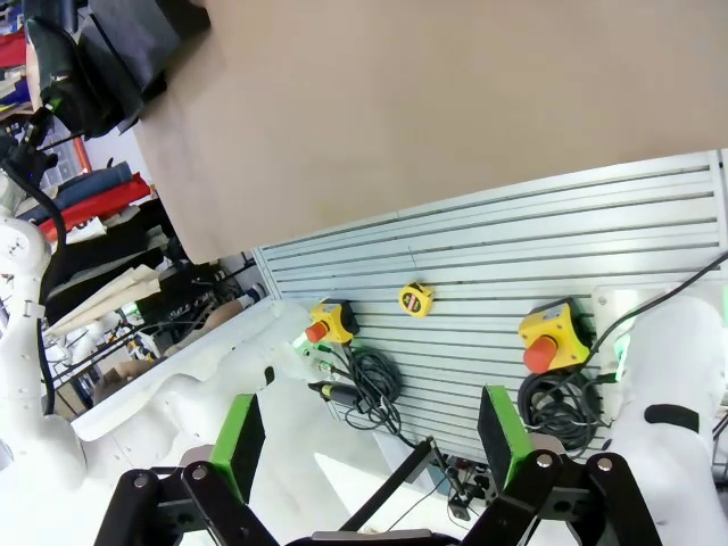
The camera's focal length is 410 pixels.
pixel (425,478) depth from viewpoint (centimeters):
90
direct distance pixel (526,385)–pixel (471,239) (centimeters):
25
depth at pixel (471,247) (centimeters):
60
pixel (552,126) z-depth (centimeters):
31
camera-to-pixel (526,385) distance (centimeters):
62
